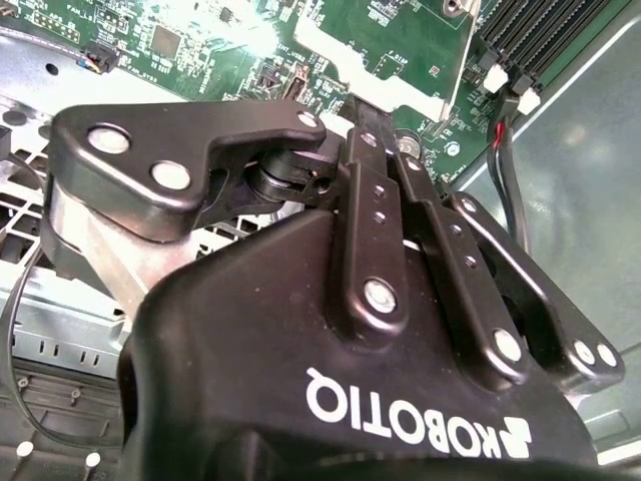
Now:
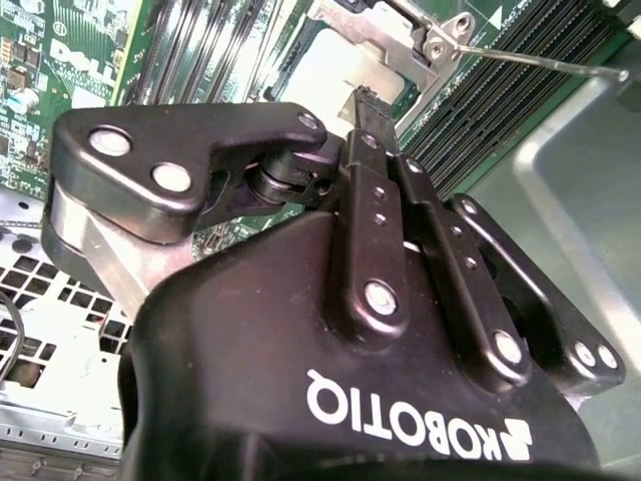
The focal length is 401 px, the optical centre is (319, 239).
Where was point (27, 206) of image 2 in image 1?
[57, 71]
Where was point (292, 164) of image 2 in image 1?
moved
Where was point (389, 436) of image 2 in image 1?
on the gripper
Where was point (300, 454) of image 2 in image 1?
on the gripper
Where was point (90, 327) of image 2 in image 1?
hidden
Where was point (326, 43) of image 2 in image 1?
out of view
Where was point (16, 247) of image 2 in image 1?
[43, 132]
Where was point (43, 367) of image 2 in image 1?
hidden
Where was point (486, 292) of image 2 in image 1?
on the gripper
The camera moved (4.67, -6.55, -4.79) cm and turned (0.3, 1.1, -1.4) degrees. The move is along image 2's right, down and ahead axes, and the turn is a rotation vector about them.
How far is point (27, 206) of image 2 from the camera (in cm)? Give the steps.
Same point in image 1: (57, 71)
Lens distortion: small
Without the rotation = (57, 71) rotated by (-0.3, -1.1, 1.4) degrees = (51, 65)
Parallax in y = 65 − 206 = -141 px
Pixels from centre = 65 − 239 = -174 px
Depth = (focal length × move down − pixels from centre × move ahead) ÷ parallax = (401 × (-6.55) − (-174) × (-4.79)) ÷ (-141) = (-2626.55 − 833.46) ÷ (-141) = -3460.01 ÷ (-141) = 24.5 cm
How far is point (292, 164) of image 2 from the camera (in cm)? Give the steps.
Same point in image 1: it moved, so can't triangulate
Depth ≈ 10.4 cm
